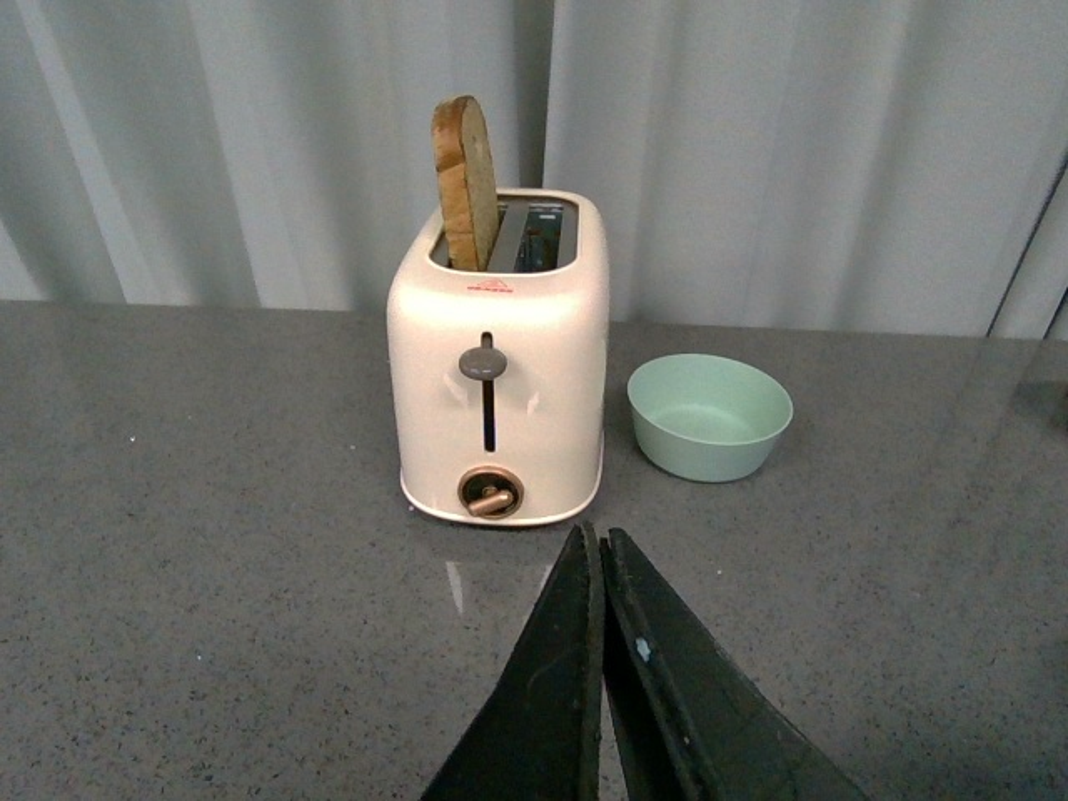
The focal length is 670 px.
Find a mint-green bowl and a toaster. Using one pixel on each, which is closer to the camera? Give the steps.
Mint-green bowl: pixel (710, 416), depth: about 53.1 cm
Toaster: pixel (498, 384), depth: about 35.2 cm
Compare the depths: 35.2 < 53.1
Closer to the camera: toaster
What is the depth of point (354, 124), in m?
0.603
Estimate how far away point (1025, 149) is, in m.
0.567
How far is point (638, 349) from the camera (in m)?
0.652
